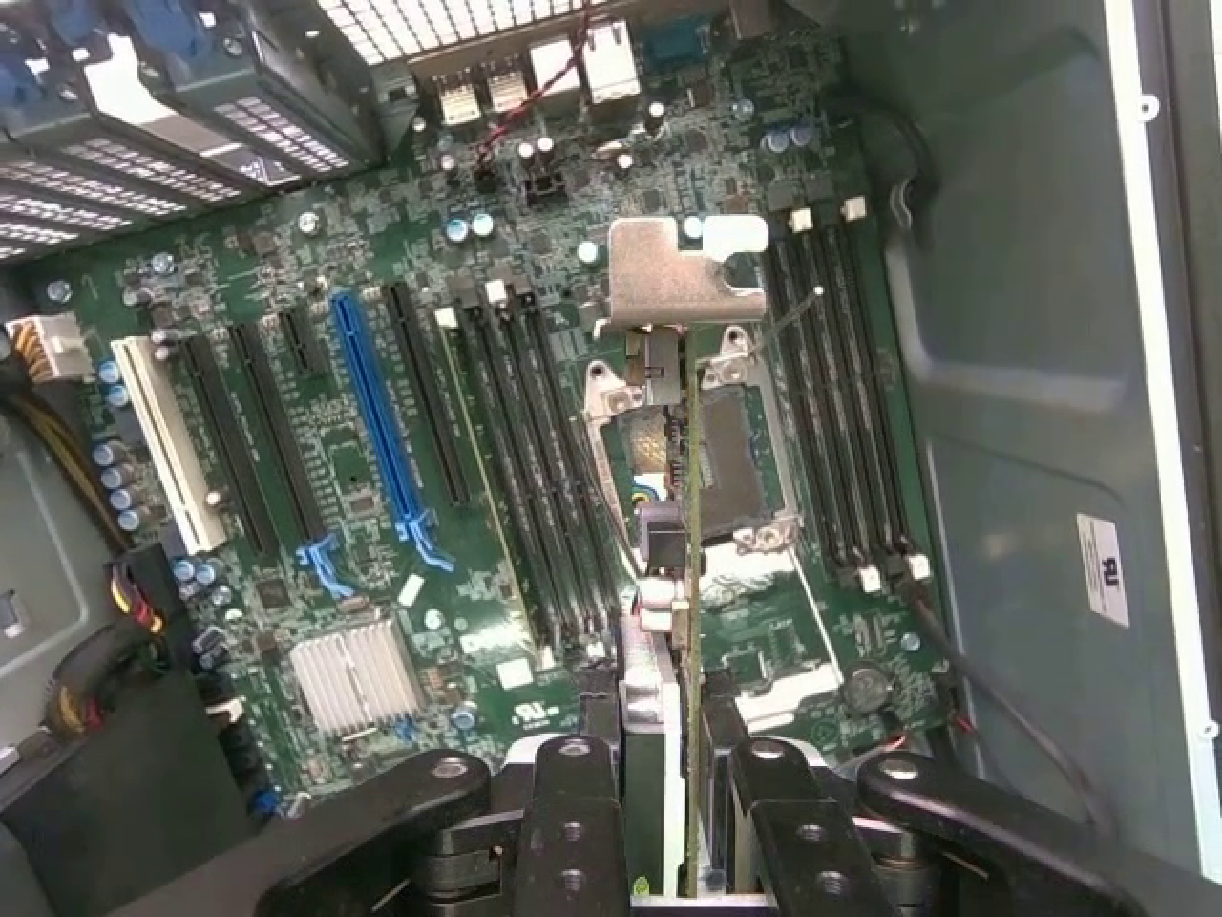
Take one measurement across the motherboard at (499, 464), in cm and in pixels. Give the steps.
True span ≈ 30.7 cm
Opposite edges: (171, 559), (896, 351)
Span in the image = √((896 - 171)² + (559 - 351)²) = 754 px
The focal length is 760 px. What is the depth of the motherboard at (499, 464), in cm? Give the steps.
Depth = focal length · true span / span in the image = 760 · 30.7 / 754 = 30.9 cm
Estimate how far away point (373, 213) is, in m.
0.29
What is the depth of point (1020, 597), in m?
0.26
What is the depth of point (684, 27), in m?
0.27
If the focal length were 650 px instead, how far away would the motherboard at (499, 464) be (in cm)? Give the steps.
Depth = focal length · true span / span in the image = 650 · 30.7 / 754 = 26.5 cm
